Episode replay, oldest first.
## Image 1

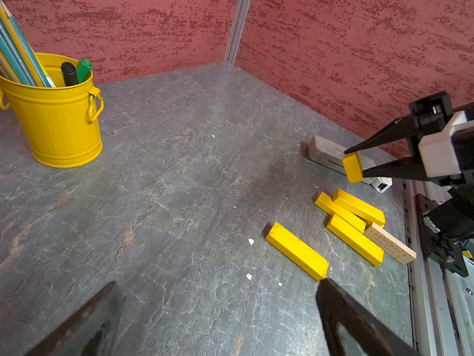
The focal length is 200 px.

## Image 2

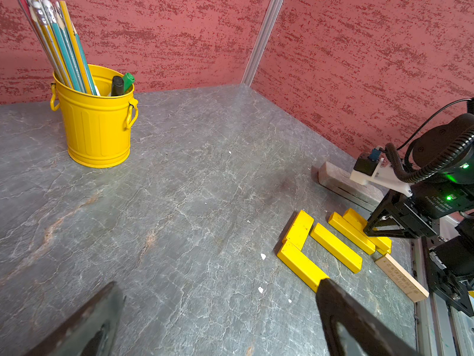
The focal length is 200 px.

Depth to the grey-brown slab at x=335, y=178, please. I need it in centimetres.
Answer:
~51.7cm.
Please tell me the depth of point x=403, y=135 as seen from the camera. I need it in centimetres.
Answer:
~69.3cm.
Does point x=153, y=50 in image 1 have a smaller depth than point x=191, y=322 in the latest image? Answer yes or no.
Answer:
No.
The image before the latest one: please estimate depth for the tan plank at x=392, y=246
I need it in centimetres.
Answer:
~38.1cm.
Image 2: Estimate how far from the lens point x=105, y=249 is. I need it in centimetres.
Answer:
~23.2cm.
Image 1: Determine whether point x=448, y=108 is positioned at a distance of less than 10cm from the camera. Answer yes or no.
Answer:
No.
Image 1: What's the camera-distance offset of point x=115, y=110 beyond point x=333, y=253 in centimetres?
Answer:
~5.5cm.
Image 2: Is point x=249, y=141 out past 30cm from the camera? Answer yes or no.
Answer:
Yes.
